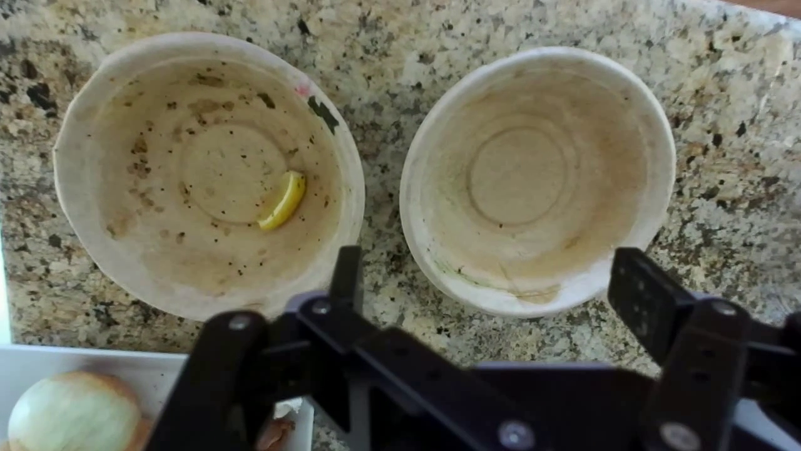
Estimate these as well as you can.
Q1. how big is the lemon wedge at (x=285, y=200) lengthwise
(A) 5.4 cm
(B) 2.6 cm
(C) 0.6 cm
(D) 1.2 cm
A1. (A)

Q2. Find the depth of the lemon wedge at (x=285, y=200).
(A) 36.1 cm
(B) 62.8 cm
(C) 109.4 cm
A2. (A)

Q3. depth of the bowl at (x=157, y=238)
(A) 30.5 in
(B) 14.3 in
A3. (B)

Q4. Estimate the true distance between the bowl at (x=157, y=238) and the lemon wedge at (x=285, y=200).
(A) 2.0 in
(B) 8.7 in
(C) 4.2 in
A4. (C)

